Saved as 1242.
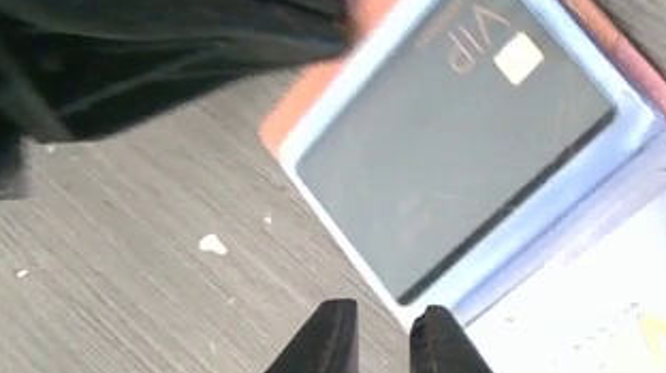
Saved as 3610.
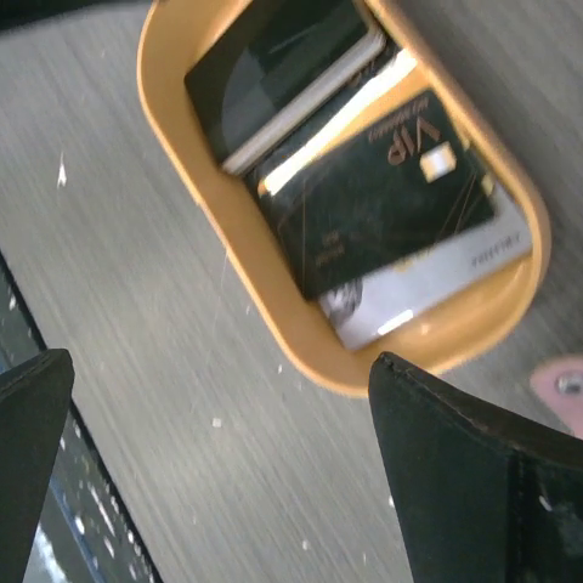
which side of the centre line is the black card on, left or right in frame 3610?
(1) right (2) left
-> (1) right
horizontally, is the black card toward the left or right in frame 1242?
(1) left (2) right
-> (2) right
